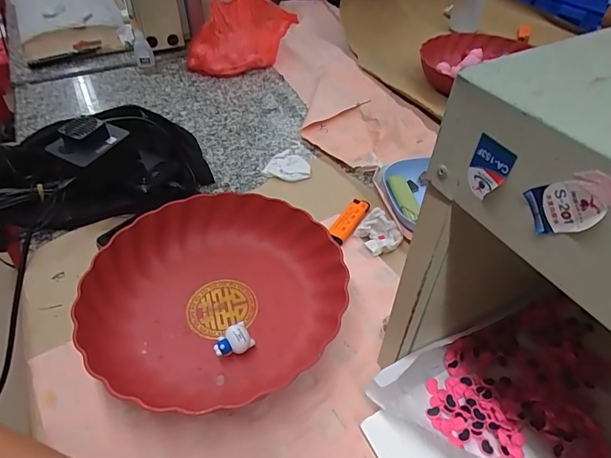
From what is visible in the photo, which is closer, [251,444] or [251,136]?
[251,444]

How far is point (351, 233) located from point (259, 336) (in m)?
0.170

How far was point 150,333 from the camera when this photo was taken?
0.394 m

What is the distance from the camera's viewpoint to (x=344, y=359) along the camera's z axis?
0.378 metres

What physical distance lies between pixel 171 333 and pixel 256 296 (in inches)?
3.57

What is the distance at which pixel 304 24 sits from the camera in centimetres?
113.2

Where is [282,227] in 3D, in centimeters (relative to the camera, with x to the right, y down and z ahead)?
(-2.7, -0.2, 46.9)

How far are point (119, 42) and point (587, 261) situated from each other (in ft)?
4.010

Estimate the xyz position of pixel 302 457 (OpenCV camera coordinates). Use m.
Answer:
(-0.002, 0.181, 0.321)

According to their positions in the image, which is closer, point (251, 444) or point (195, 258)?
point (251, 444)

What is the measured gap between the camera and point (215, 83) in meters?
0.831

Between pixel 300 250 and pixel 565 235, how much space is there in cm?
31.9

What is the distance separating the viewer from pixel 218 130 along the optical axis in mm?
685

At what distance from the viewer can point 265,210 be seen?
477 mm

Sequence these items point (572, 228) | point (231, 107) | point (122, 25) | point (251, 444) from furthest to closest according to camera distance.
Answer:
point (122, 25)
point (231, 107)
point (251, 444)
point (572, 228)

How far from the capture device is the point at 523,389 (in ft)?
1.121

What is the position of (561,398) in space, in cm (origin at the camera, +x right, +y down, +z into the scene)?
(20.9, 13.9, 33.2)

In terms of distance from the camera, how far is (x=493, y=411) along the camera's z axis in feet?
1.045

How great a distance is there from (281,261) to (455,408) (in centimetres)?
22.9

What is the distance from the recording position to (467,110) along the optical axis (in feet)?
0.615

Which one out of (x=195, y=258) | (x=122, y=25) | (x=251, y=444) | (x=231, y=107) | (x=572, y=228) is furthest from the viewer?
(x=122, y=25)

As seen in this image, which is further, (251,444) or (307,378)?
(307,378)

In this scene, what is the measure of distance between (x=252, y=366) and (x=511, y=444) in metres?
0.217
